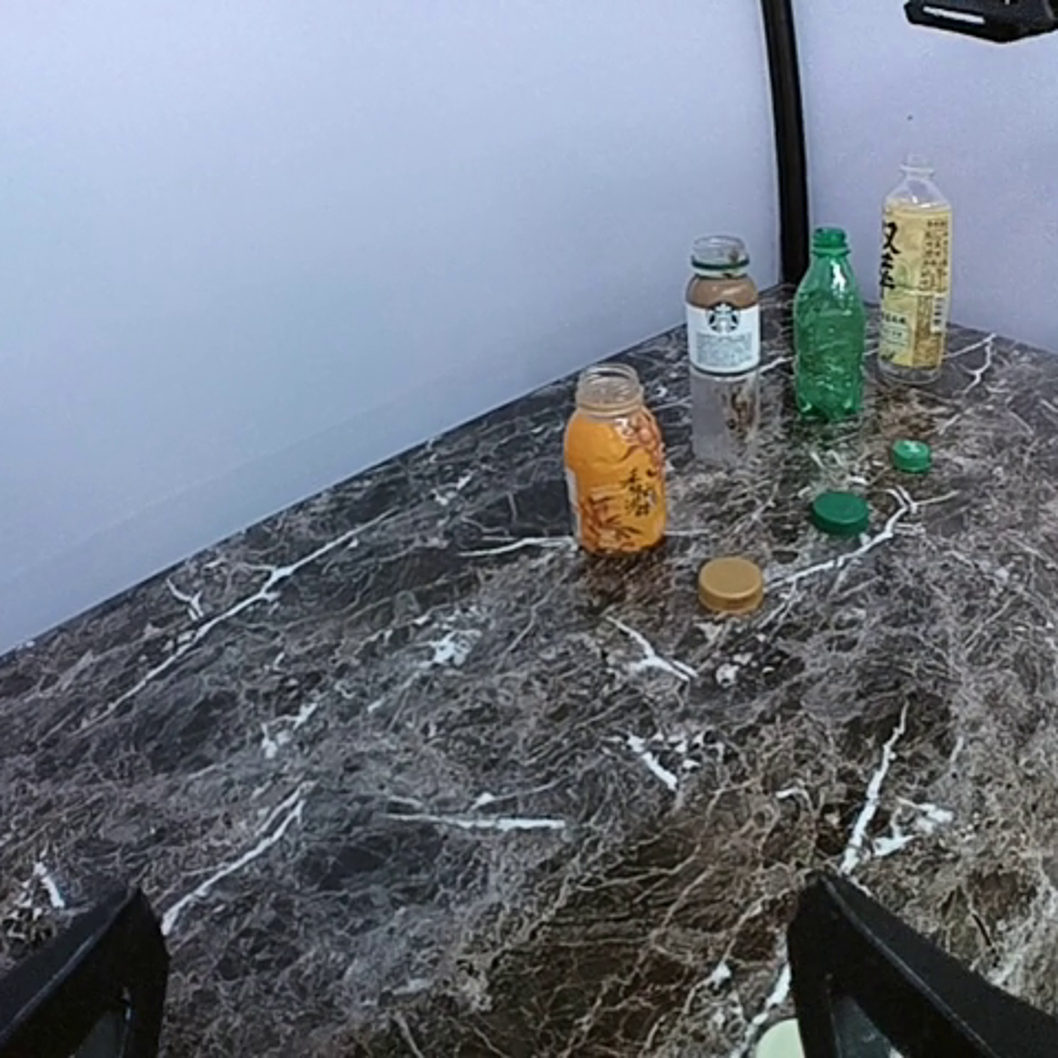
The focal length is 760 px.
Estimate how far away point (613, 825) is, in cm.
31.9
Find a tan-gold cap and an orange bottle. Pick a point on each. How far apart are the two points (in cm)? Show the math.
Tan-gold cap: pixel (732, 583), depth ≈ 42.5 cm
Orange bottle: pixel (616, 463), depth ≈ 43.9 cm
Difference in the image plane ≈ 9.8 cm
Depth difference = 43.9 − 42.5 = 1.4 cm
Distance = √(difference in the image plane² + depth difference²) = √(9.8² + 1.4²) = 9.9 cm
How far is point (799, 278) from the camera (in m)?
0.946
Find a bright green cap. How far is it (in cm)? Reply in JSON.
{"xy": [909, 452], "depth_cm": 50.0}
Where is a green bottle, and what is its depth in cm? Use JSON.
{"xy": [829, 318], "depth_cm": 53.2}
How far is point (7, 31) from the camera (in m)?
0.383
